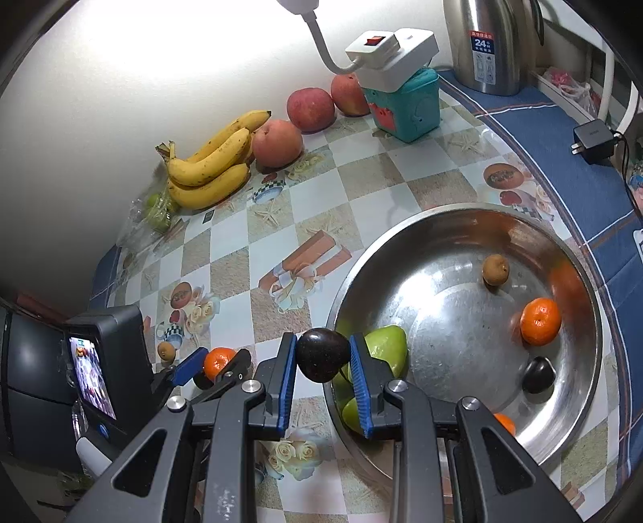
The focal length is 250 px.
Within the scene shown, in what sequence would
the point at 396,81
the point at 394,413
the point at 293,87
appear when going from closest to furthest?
the point at 394,413, the point at 396,81, the point at 293,87

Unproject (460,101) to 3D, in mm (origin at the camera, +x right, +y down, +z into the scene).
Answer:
(210, -263, 255)

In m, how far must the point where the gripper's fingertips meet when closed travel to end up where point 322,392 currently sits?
0.093

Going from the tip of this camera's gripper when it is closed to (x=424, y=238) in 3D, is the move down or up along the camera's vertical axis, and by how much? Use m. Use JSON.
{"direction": "up", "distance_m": 0.068}

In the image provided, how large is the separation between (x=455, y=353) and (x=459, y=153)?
21.9 cm

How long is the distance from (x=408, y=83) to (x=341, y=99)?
0.136 metres

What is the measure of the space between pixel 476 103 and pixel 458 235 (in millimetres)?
258

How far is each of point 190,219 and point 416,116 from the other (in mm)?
381

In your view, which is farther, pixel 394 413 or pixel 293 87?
pixel 293 87

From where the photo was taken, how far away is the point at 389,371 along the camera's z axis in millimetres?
87

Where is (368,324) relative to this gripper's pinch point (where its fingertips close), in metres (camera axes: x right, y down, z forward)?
(0.039, 0.002, 0.068)

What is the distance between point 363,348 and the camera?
0.104 meters

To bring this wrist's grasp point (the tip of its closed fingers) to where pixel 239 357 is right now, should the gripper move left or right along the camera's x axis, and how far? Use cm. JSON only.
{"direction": "left", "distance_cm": 7.4}

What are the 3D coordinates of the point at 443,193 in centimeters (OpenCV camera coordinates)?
(12.4, -8.5, 21.7)

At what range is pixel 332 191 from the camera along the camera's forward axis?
271 millimetres

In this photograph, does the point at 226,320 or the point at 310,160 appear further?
the point at 310,160

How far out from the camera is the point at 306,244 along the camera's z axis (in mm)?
258

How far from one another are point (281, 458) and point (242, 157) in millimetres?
391

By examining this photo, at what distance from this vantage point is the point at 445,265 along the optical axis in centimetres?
19.4

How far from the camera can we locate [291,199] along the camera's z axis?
0.957 ft

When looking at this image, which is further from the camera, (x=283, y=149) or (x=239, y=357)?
(x=283, y=149)

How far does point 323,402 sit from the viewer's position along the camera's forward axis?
0.193 m

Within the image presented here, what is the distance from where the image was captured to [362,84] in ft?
0.662

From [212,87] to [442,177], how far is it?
389 mm

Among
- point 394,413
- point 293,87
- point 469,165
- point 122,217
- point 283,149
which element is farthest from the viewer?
point 122,217

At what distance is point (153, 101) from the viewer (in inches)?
11.47

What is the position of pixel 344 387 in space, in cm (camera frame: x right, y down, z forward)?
(1.8, 8.2, 17.0)
